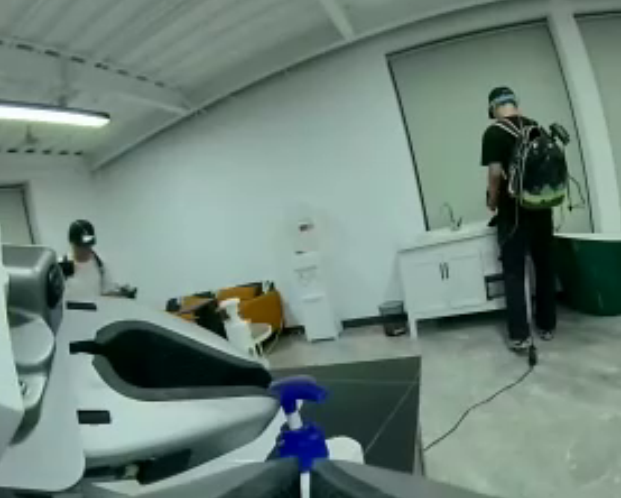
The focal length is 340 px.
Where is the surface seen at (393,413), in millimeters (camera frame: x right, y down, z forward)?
(116, 226, 426)

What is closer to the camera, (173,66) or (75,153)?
(173,66)

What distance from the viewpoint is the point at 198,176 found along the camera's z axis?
3973 mm

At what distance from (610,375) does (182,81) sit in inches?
176.54

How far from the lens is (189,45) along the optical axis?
2.890m

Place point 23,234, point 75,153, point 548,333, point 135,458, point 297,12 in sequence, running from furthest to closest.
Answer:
1. point 75,153
2. point 23,234
3. point 297,12
4. point 548,333
5. point 135,458

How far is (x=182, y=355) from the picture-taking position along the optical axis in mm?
166

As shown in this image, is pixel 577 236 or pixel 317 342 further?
pixel 317 342

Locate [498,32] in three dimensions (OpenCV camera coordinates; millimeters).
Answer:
(1884, -2229, 2940)

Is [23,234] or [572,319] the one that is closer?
[572,319]

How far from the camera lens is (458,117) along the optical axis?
3.150 m

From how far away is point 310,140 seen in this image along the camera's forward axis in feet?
11.519

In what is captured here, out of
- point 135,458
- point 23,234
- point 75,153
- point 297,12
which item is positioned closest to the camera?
point 135,458

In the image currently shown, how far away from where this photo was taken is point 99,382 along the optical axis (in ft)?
0.394

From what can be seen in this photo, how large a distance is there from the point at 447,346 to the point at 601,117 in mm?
2595

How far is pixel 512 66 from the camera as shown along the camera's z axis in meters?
2.932

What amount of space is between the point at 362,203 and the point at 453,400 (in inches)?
84.54

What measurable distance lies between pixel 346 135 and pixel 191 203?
2009mm

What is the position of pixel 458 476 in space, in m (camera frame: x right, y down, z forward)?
(0.632, 0.940, 1.168)

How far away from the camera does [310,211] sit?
11.719ft

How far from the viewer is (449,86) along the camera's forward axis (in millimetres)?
3152

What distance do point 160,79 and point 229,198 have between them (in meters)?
1.512

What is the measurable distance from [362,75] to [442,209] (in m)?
1.585
